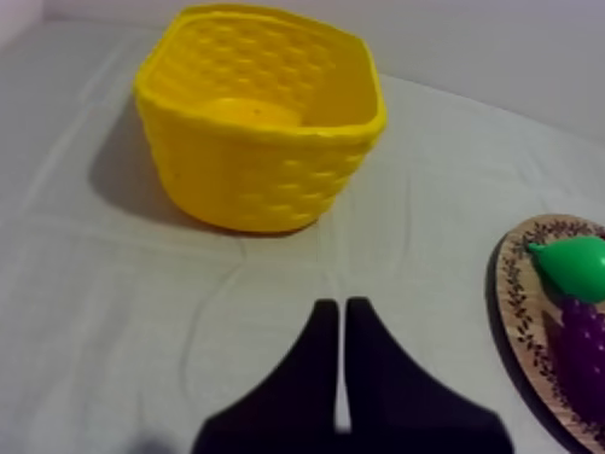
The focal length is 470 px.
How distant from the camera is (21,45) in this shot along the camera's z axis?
23.33 inches

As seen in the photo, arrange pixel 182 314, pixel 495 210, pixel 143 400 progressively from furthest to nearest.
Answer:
pixel 495 210
pixel 182 314
pixel 143 400

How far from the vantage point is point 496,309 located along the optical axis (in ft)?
1.26

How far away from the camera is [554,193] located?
557 mm

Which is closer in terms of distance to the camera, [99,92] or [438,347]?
[438,347]

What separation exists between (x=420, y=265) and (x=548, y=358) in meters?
0.14

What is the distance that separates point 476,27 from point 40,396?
71.5 cm

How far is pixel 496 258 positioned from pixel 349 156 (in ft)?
0.60

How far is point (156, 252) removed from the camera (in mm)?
362

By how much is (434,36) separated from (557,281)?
0.43 m

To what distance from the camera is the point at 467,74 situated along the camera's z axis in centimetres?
68.9

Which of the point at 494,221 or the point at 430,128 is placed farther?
the point at 430,128

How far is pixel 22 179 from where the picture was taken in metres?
0.39

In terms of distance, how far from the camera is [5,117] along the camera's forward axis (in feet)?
1.49

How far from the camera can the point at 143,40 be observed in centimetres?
65.1

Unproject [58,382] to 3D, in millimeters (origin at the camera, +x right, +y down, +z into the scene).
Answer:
(-160, 99, 261)

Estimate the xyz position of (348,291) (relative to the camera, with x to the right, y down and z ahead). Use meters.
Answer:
(0.037, 0.052, 0.372)

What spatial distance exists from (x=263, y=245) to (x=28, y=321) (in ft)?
0.66

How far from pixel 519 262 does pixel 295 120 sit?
285 millimetres

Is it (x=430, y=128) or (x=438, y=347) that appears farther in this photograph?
(x=430, y=128)

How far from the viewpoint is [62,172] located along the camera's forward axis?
407 millimetres

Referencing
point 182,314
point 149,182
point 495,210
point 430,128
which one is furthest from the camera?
point 430,128

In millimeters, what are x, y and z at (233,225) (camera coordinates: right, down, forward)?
(-56, -1, 380)
